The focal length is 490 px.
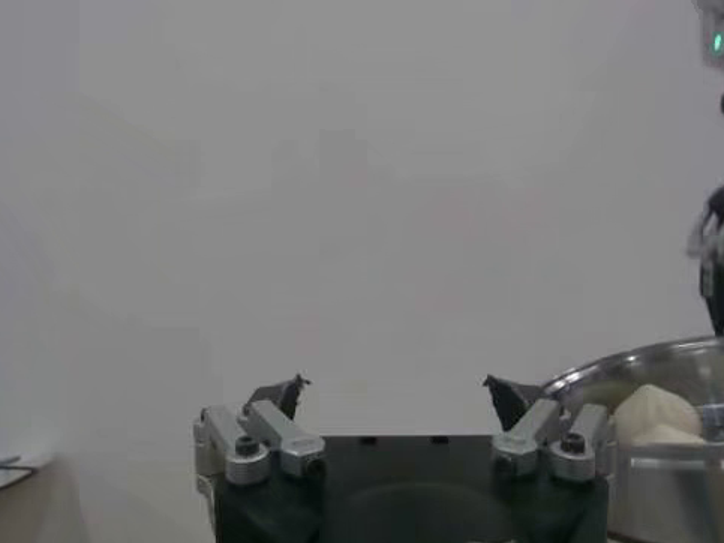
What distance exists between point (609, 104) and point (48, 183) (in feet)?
2.648

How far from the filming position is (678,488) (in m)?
0.294

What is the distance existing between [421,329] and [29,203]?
23.76 inches

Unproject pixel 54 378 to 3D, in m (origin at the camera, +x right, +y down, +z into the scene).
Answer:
(-0.458, 0.160, 0.735)

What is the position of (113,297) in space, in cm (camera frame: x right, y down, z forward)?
(-36.3, 3.8, 72.2)

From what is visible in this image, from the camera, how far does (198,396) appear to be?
71.8 cm

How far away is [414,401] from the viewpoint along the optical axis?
2.297 ft

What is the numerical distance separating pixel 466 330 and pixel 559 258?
166 millimetres

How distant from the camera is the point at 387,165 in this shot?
0.685 metres

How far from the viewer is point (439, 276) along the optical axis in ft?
2.261

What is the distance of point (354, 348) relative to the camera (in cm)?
70.0

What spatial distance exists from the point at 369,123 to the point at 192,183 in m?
0.265

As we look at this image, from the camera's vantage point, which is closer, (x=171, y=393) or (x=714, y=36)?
(x=714, y=36)

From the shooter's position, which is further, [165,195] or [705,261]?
[165,195]

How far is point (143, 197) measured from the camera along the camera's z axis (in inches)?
28.04

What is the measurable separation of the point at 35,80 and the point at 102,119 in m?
0.117

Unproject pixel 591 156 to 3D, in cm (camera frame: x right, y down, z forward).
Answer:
(32.0, -16.0, 68.1)

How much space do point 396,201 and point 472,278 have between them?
5.93 inches

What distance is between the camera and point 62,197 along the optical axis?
0.723m

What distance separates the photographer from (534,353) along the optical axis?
0.693m

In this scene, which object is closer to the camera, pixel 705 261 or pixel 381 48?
pixel 705 261
